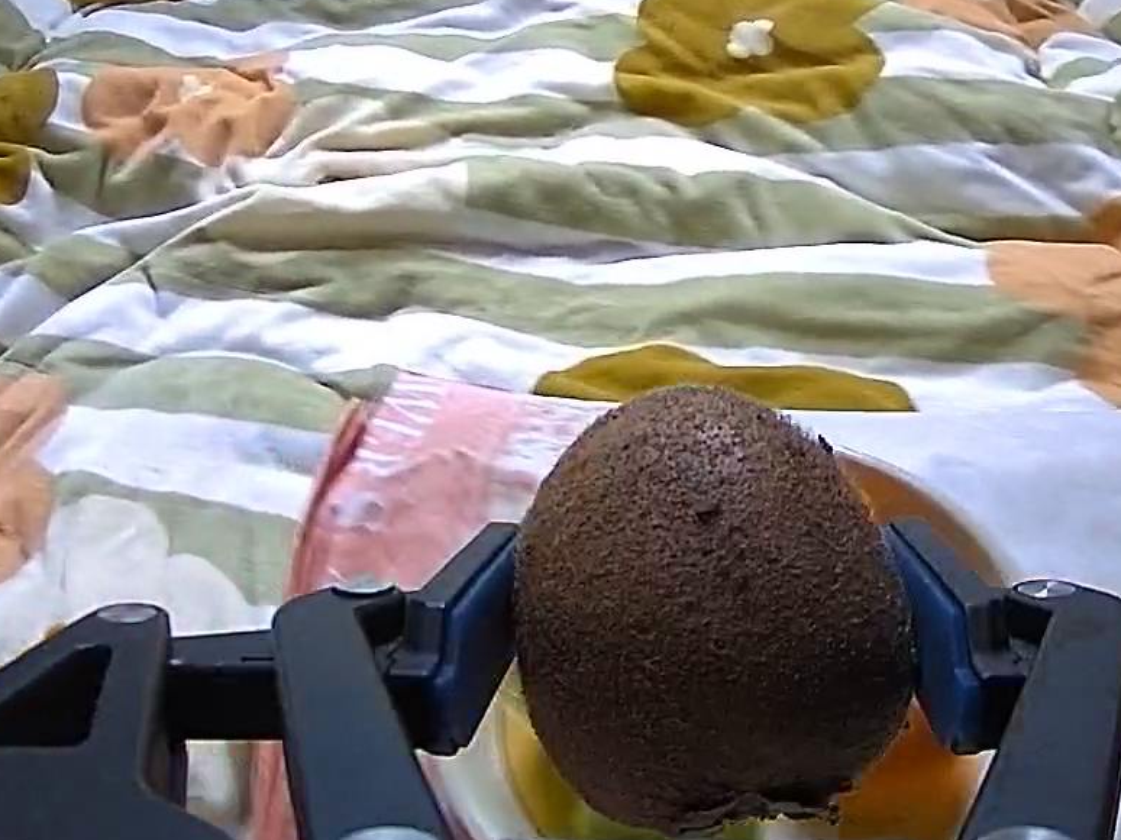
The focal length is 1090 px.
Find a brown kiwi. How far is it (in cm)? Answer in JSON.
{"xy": [710, 607], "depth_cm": 11.5}
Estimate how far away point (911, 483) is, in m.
0.38
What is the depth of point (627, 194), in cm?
88.5
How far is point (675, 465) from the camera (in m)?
0.13
